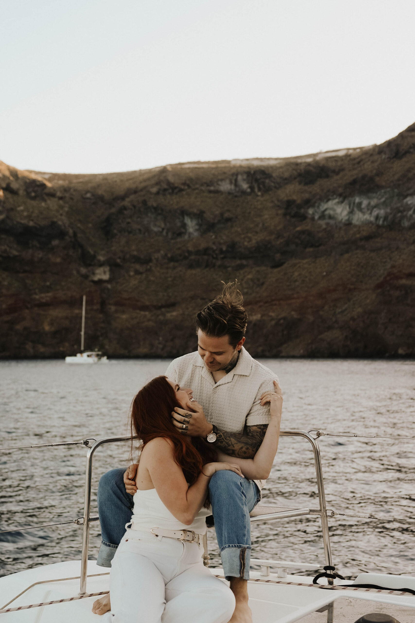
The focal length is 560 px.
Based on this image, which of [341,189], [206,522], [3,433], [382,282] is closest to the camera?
[206,522]

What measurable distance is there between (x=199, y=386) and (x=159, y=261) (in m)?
76.4

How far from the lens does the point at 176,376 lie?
2920 millimetres

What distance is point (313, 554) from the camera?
7215 mm

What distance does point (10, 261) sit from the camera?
71.3 metres

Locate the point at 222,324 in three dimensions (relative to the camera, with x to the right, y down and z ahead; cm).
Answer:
(7, 6, 272)

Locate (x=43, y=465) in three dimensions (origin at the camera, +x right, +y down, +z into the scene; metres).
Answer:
(-3.77, 3.53, 12.84)

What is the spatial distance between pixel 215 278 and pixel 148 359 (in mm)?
15186

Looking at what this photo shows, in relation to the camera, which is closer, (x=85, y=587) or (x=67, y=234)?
(x=85, y=587)

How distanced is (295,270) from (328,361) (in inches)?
614

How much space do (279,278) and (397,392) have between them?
144 ft

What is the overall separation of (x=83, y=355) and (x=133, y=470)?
2370 inches

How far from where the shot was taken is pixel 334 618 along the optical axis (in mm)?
2293

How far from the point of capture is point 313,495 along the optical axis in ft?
33.2

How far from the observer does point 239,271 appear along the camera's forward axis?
251 ft

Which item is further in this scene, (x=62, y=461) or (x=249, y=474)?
(x=62, y=461)

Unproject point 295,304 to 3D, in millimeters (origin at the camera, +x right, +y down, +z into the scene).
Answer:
(10681, -841, 67812)

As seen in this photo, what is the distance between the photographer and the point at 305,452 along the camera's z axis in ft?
48.4

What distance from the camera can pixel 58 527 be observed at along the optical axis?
8.38 metres

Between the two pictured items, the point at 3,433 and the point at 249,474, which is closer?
the point at 249,474

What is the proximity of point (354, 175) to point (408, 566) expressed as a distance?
74.3 metres

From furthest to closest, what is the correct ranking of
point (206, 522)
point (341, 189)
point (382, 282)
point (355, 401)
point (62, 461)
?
point (341, 189), point (382, 282), point (355, 401), point (62, 461), point (206, 522)

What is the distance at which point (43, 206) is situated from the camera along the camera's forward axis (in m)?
77.7
